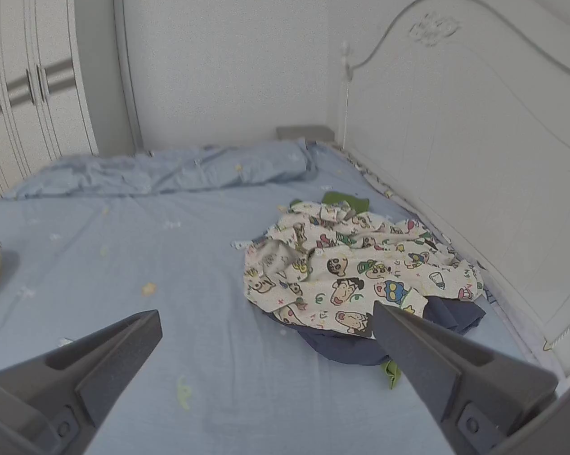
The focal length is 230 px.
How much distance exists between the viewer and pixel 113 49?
1.120m

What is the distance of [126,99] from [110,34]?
521 millimetres

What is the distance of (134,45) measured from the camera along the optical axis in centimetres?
120.1

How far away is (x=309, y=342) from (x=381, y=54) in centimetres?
98.4

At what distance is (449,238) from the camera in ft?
1.885

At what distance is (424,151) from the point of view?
63.9cm

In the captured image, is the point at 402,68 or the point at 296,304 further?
the point at 402,68

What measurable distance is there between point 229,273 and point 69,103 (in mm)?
1536

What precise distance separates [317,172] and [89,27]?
1.664 m

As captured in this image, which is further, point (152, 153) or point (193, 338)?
point (152, 153)

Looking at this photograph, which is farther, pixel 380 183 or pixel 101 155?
pixel 101 155

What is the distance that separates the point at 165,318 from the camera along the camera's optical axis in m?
0.383

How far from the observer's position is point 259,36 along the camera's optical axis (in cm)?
134.0

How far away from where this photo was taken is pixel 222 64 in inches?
55.85

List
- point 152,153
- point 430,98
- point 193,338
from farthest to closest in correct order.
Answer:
point 152,153
point 430,98
point 193,338

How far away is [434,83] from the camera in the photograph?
52.4 cm

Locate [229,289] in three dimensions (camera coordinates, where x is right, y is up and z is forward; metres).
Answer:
(-0.109, -0.125, 0.457)

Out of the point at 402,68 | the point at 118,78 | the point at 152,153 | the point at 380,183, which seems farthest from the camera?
the point at 118,78

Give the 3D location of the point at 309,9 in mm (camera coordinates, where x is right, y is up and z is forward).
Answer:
(222, 1558, 1261)

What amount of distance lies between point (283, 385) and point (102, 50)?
1.983m

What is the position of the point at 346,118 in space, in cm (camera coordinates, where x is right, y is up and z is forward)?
(34.6, 58.1, 117.6)

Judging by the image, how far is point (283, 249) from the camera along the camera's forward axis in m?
0.511

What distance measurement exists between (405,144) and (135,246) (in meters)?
0.889
